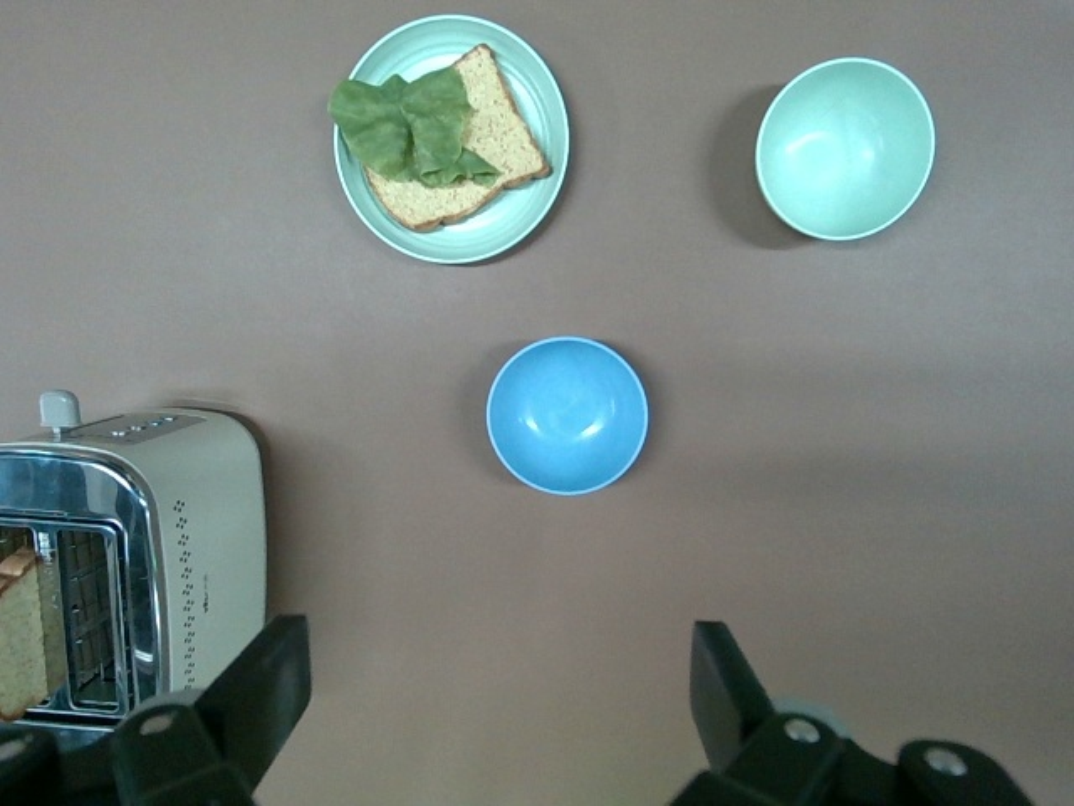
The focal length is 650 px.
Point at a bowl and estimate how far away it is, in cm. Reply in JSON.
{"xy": [848, 133], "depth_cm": 53.4}
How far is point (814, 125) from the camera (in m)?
0.534
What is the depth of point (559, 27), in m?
0.547
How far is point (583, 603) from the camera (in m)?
0.630
